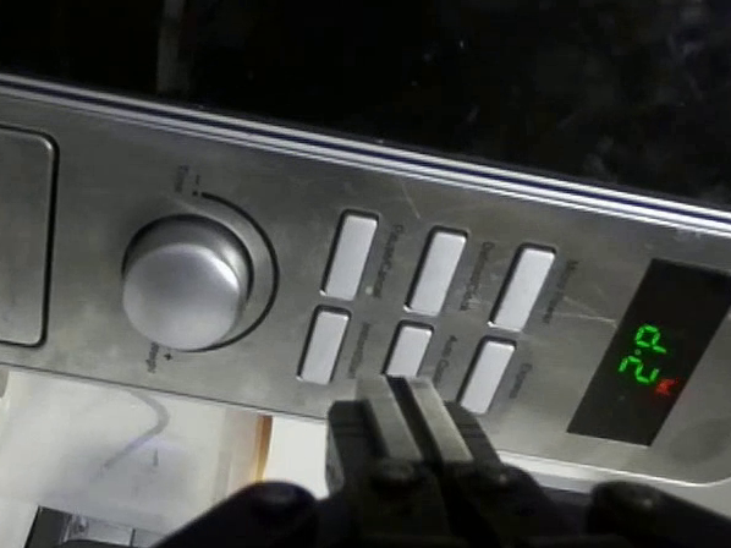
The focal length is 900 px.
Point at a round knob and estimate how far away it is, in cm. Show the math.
Location: (185, 284)
Opposite edges: (183, 351), (188, 216)
Size in the image = sqrt((188 - 183)**2 + (351 - 216)**2) = 135 px
True size ~ 3.4 cm
Depth = focal length * true size / size in the image = 900 * 3.4 / 135 = 22.7 cm
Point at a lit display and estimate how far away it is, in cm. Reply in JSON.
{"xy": [655, 355], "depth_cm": 23.0}
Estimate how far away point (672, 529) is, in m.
0.118
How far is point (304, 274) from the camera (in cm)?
22.1
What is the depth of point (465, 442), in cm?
14.5
